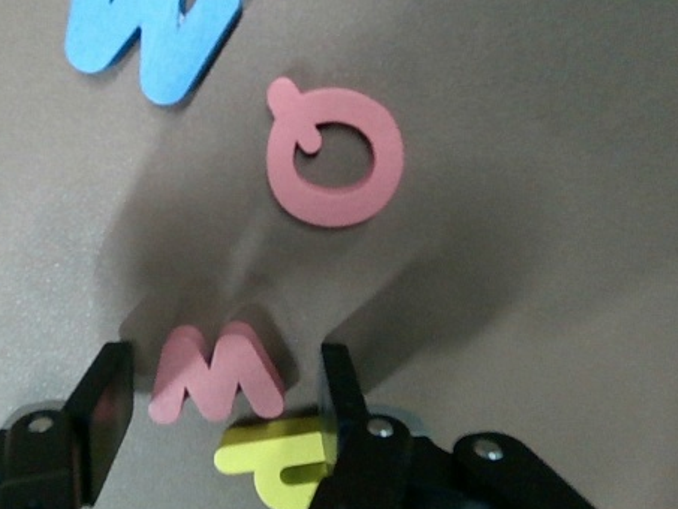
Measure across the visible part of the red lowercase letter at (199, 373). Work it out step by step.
True size ≈ 3.2 cm
Edges: (155, 377), (274, 367)
Apparent size = sqrt((274 - 155)^2 + (377 - 367)^2) = 119 px
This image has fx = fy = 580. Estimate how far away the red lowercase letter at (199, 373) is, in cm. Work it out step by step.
Depth = focal length * true size / apparent size = 580 * 3.2 / 119 = 15.6 cm
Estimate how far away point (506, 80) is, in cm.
13.6
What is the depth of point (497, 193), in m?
0.141
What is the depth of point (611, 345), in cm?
14.6
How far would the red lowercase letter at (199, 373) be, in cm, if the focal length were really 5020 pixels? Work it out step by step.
Depth = focal length * true size / apparent size = 5020 * 3.2 / 119 = 135.0 cm
